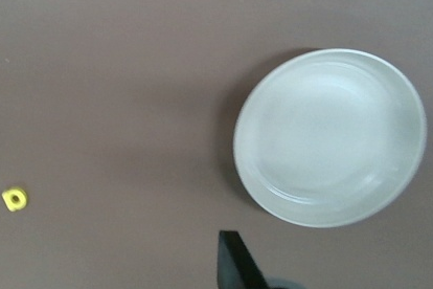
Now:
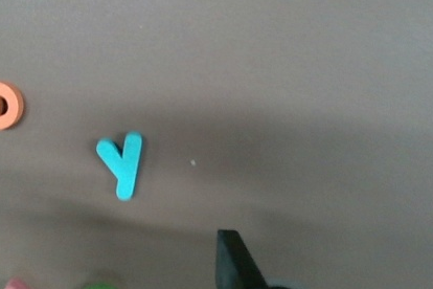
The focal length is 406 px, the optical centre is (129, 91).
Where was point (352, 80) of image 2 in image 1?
[75, 15]
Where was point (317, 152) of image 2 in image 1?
[64, 51]
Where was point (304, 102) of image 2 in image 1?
[55, 27]
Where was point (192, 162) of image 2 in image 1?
[7, 60]
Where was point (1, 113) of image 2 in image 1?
out of view
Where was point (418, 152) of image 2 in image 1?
[111, 49]
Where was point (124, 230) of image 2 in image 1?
out of view
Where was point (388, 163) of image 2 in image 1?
[98, 55]
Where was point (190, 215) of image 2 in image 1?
[10, 86]
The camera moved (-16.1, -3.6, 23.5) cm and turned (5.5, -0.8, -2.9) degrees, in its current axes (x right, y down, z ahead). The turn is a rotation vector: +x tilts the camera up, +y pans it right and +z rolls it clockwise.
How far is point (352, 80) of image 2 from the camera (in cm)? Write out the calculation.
In image 1: (75, 15)
Lens distortion: small
Without the rotation = (75, 15) rotated by (-5.5, 0.8, 2.9) degrees = (84, 52)
Disparity in x = 84 - 352 = -268 px
Pixels from centre = 84 - 129 = -45 px
Depth = (focal length * move right - pixels from centre * move ahead) / disparity = (406 * (-16.1) - (-45) * 23.5) / (-268) = (-6536.6 - (-1057.5)) / (-268) = -5479.1 / (-268) = 20.4 cm
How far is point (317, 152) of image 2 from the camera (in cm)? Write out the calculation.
In image 1: (64, 51)
Lens distortion: small
Without the rotation = (64, 51) rotated by (-5.5, 0.8, 2.9) degrees = (71, 87)
Disparity in x = 71 - 317 = -246 px
Pixels from centre = 71 - 129 = -58 px
Depth = (focal length * move right - pixels from centre * move ahead) / disparity = (406 * (-16.1) - (-58) * 23.5) / (-246) = (-6536.6 - (-1363)) / (-246) = -5173.6 / (-246) = 21.0 cm
